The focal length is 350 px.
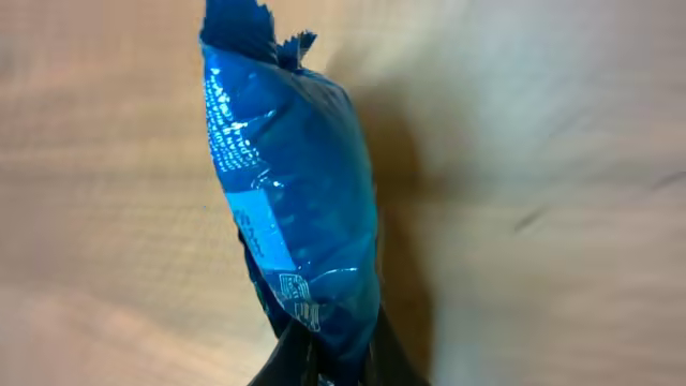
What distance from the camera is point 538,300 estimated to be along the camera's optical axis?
4.88 inches

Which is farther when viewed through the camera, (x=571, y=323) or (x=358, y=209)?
(x=571, y=323)

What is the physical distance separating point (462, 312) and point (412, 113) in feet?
0.254

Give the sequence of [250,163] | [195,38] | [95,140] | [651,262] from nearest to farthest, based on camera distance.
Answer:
[250,163]
[651,262]
[195,38]
[95,140]

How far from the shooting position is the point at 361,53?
4.93 inches

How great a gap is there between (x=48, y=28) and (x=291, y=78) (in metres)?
0.165

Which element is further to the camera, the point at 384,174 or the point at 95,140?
the point at 95,140

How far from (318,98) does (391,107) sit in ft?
0.195

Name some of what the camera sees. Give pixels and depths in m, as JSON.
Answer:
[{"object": "blue snack packet", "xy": [295, 216], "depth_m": 0.065}]

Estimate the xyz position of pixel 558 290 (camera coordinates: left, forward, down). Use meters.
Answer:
(-0.077, 0.122, 0.035)

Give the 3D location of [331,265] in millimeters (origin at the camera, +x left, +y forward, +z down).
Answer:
(2, 69, 15)

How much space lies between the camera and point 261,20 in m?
0.069

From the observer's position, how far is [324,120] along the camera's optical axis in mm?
69

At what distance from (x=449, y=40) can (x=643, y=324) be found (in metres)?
0.116

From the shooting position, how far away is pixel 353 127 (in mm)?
80

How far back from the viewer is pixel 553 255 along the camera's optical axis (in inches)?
4.73

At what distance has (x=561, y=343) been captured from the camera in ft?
0.408

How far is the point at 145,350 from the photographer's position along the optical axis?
0.584 ft
